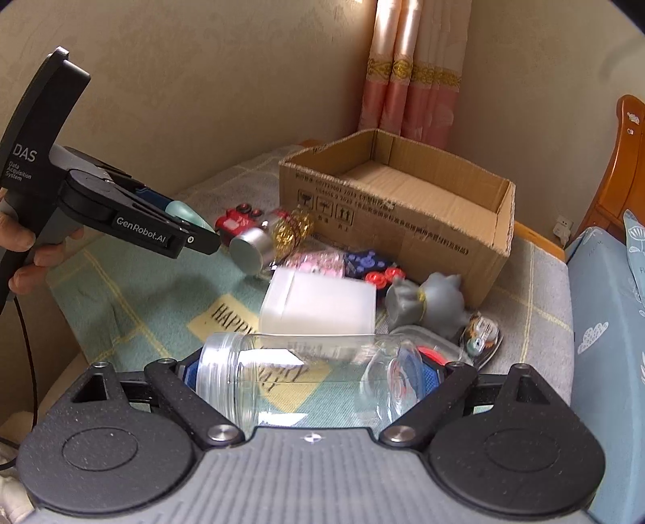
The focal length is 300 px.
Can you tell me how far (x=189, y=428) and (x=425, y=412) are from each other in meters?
0.056

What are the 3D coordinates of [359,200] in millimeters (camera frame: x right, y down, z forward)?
(46, -73, 282)

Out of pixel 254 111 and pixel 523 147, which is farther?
pixel 523 147

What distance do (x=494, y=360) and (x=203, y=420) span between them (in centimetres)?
26.7

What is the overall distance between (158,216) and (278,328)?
0.368 feet

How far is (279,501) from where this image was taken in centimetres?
3.8

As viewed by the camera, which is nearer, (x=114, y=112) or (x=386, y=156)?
(x=114, y=112)

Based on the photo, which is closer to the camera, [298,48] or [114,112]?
[114,112]

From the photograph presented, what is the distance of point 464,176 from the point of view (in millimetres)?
418

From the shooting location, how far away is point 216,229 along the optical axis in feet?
1.053

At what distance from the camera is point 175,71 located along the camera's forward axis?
0.997 feet

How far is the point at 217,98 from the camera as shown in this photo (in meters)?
0.391

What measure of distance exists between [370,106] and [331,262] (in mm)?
590

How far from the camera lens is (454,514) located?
0.106 ft

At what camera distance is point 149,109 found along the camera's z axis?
30.7cm

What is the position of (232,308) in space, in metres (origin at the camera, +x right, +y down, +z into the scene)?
(-0.071, 0.029, 0.264)

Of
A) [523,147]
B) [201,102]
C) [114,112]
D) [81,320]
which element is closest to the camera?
[81,320]

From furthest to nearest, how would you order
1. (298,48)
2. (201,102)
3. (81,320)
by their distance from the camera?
(298,48) → (201,102) → (81,320)

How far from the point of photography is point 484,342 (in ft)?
0.783

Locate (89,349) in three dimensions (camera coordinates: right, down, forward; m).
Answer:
(-0.199, 0.066, 0.209)

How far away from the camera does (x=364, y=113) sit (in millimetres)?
687

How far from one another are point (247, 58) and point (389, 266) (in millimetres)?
402

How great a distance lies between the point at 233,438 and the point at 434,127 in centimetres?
108.7
